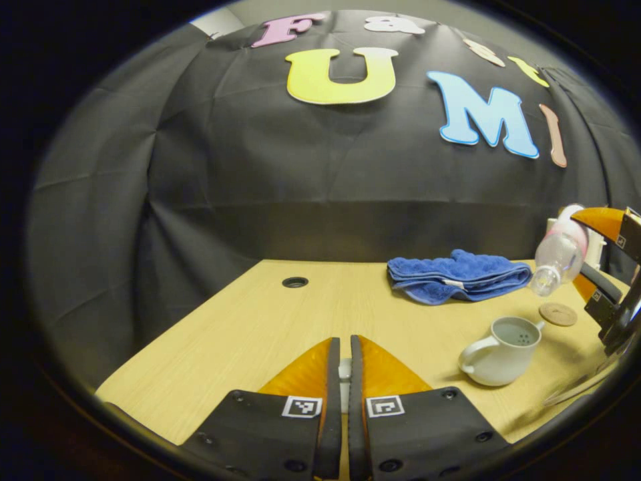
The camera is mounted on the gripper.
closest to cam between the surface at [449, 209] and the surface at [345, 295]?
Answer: the surface at [345, 295]
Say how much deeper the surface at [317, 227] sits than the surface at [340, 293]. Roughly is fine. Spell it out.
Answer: sixteen centimetres
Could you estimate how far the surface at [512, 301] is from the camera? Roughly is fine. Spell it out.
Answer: twenty-eight centimetres
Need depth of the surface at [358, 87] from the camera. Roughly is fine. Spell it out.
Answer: forty-four centimetres
